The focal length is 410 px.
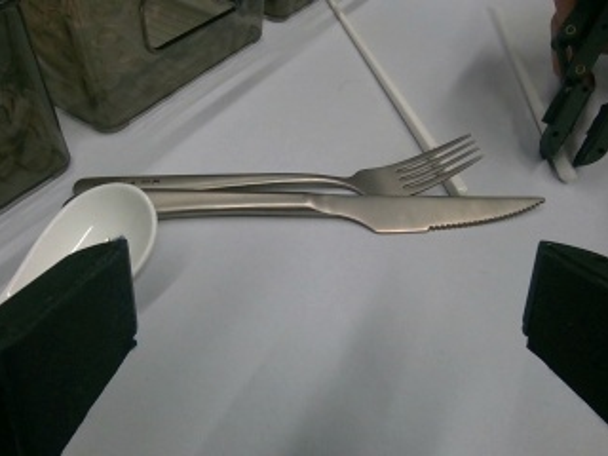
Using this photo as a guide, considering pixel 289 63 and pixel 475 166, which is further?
pixel 289 63

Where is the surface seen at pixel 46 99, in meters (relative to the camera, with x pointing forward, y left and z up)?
(0.168, 0.107, 0.054)

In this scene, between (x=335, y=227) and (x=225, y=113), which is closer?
(x=335, y=227)

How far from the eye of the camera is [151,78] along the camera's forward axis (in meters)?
0.217

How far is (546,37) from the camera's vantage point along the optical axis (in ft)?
1.207

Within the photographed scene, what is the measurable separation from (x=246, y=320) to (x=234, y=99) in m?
0.144

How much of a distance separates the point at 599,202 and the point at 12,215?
29.7 centimetres

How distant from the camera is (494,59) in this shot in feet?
1.073

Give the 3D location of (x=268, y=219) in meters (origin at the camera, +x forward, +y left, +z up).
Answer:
(0.192, 0.016, 0.004)

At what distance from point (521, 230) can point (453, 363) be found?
8.9 centimetres

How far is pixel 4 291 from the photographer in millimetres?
146

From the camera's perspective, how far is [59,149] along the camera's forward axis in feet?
0.605

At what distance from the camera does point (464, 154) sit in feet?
0.796

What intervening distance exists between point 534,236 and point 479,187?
0.124ft

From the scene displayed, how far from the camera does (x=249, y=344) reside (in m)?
0.152

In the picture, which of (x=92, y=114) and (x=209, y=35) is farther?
(x=209, y=35)

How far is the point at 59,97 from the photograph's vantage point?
20.9 cm

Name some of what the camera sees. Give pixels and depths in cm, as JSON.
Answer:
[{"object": "spoon", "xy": [84, 228], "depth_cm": 16.2}]
